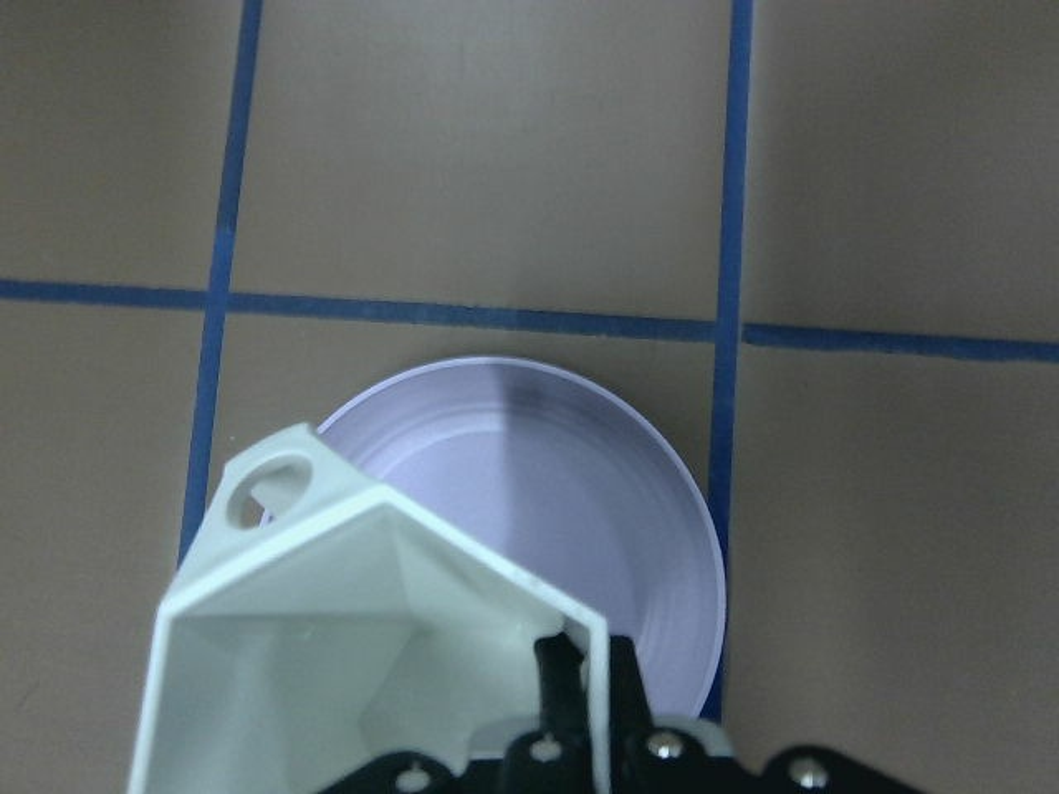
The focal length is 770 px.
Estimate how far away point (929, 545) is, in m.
0.334
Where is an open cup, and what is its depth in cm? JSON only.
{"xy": [333, 664], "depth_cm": 18.5}
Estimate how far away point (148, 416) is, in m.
0.357
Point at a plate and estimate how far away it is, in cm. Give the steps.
Position in the image: (613, 480)
Opposite edges: (410, 369), (723, 624)
Span in the image = sqrt((723 - 410)^2 + (624 - 369)^2) = 404 px
Physical span: about 16.6 cm
Distance from the camera = focal length * physical span / span in the image = 770 * 16.6 / 404 = 31.6 cm
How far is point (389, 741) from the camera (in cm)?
19.2
